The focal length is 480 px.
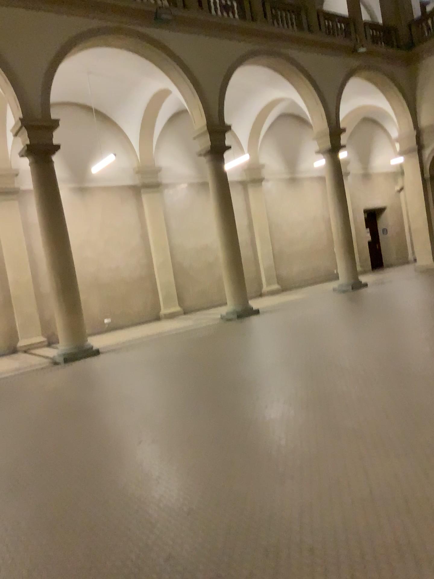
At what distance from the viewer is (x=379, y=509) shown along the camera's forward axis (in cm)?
260

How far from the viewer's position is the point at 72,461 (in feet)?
13.1

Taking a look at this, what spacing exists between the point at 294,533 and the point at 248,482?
0.69 metres

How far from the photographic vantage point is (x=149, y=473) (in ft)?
11.6

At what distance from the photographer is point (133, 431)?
454 centimetres

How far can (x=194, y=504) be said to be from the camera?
296 centimetres

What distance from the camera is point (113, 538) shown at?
2713 mm

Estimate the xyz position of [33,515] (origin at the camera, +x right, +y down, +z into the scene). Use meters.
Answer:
(-1.18, 1.51, 3.13)

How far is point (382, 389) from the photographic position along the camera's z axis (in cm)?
457

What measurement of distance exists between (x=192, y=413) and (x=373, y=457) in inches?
79.4

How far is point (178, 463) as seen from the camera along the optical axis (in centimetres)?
363

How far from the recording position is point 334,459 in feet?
10.8

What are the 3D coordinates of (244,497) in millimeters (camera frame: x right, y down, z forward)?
(173, 1313, 2949)

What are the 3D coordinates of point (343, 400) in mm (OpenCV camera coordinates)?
(1183, 1086, 4461)
